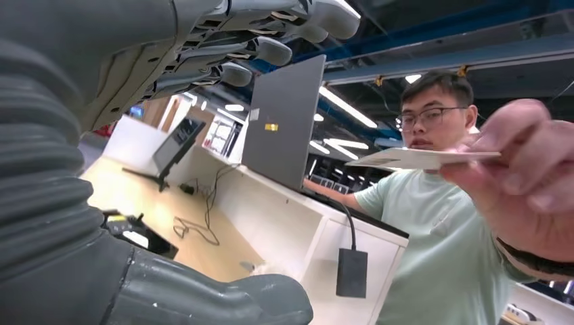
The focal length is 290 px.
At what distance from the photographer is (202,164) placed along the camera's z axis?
164.6 cm

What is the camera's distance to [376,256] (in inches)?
21.38

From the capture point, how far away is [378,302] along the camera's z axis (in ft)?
1.84

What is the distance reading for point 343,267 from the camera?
450 millimetres
